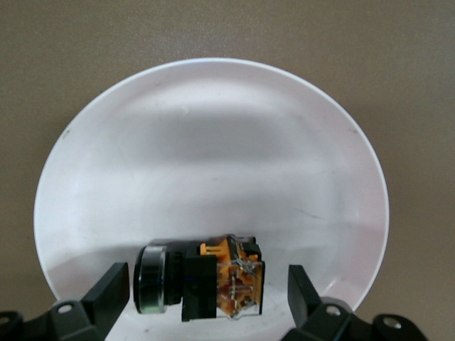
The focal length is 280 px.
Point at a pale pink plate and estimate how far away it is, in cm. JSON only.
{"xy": [214, 157], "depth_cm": 14.9}
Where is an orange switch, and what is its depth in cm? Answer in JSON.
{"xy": [202, 285], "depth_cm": 14.0}
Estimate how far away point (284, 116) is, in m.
0.142
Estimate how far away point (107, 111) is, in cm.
12.9
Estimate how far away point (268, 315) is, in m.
0.179
